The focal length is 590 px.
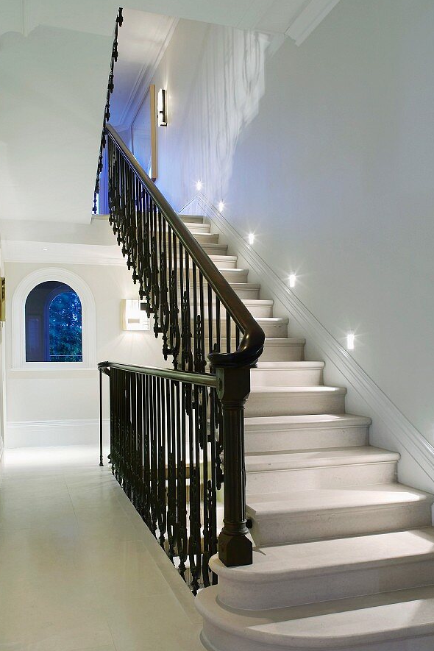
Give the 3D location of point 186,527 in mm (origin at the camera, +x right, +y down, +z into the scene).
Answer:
(-146, 966, 2856)

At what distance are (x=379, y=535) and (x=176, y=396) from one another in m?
1.18

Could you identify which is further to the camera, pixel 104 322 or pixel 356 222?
pixel 104 322

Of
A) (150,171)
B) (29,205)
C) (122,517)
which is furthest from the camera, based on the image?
(150,171)

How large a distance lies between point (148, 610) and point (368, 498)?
1146 millimetres

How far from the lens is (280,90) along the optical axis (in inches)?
190

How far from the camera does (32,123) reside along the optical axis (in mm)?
4597

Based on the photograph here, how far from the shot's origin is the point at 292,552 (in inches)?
101

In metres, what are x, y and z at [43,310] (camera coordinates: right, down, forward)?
(-2.23, -0.19, 7.66)

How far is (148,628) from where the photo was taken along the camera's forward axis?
2405 millimetres

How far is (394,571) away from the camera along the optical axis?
2.52 m

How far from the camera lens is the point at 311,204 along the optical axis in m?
4.34

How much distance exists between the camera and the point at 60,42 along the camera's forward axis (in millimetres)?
3821

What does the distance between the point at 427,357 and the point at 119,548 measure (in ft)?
6.58

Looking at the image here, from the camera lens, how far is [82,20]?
375cm

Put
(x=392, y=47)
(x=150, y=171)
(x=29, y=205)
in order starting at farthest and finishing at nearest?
(x=150, y=171) → (x=29, y=205) → (x=392, y=47)

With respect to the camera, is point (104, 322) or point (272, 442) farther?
point (104, 322)

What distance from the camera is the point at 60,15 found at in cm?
368

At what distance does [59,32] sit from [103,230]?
342cm

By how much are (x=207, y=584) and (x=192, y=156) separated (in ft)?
18.8

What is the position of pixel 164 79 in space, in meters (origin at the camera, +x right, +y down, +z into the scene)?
(-0.77, -3.61, 8.61)

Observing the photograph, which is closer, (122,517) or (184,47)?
(122,517)

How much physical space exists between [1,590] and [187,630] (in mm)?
993
